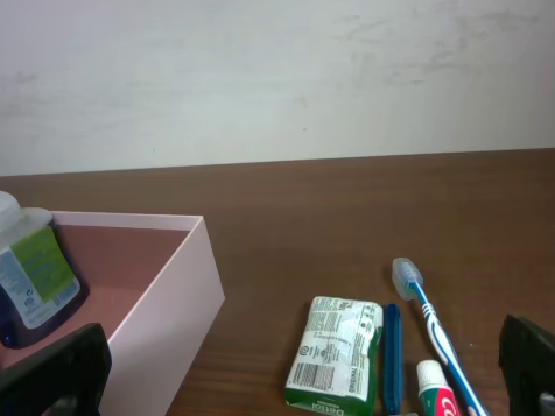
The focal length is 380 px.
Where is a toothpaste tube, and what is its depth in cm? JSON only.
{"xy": [436, 393], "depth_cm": 22.9}
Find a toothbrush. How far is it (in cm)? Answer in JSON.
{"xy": [407, 277], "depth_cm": 32.5}
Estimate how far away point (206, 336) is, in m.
0.321
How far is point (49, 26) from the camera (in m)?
0.569
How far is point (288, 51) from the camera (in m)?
0.548
